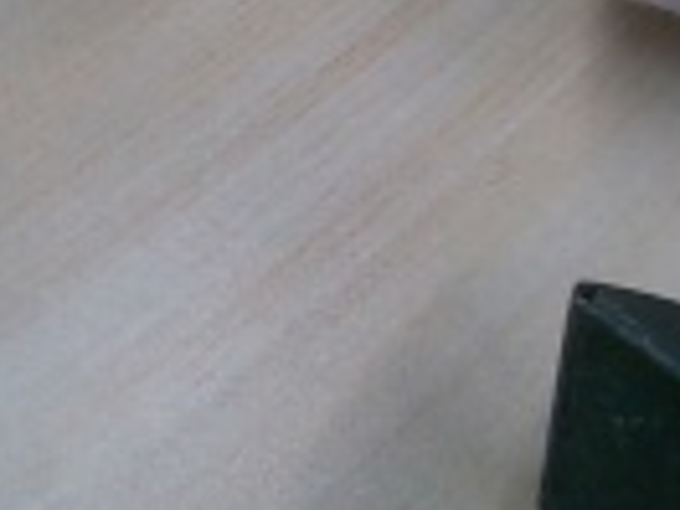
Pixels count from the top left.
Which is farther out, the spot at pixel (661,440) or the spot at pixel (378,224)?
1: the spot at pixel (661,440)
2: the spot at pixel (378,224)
2
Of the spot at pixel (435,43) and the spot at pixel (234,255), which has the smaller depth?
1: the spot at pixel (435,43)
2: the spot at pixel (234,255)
2
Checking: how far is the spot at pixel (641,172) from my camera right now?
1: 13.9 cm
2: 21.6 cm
1
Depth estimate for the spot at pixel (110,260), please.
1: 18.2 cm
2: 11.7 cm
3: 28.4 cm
2
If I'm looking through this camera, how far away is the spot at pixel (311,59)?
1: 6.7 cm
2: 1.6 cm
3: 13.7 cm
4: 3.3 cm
3
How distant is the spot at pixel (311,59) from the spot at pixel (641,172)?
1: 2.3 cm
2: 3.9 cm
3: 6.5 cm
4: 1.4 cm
2
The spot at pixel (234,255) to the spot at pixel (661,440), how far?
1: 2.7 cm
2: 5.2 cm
2
